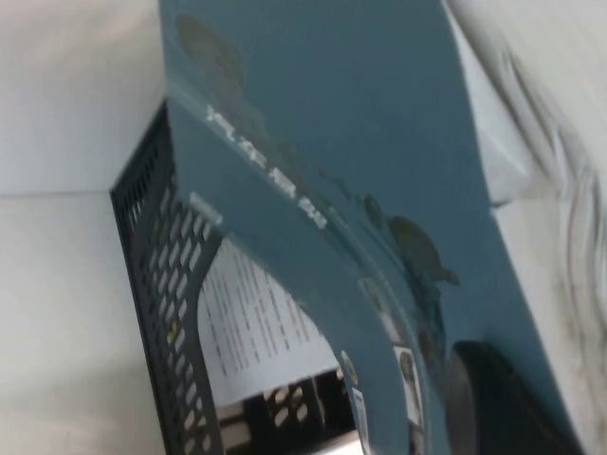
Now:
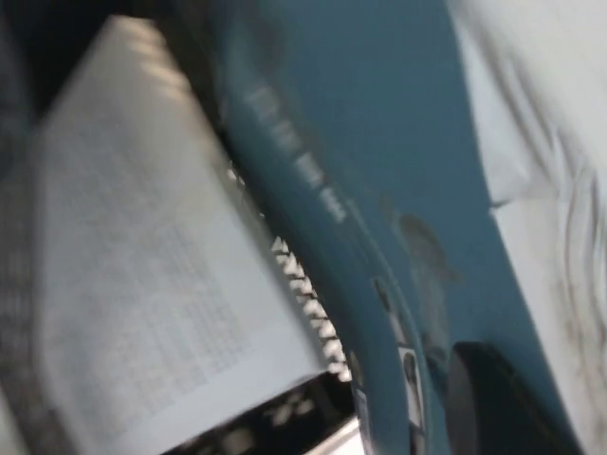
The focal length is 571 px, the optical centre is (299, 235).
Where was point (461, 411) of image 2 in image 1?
on the gripper
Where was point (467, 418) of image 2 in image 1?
on the gripper
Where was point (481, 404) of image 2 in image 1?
on the gripper
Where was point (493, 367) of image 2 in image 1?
on the gripper
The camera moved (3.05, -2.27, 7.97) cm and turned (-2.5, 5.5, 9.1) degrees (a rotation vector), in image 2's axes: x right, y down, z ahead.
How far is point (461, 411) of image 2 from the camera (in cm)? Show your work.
Match in image 1: it moves with the camera, so can't triangulate
Estimated depth ≈ 10.0 cm
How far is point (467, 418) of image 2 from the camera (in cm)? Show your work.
Match in image 1: it moves with the camera, so can't triangulate
Estimated depth ≈ 9.4 cm
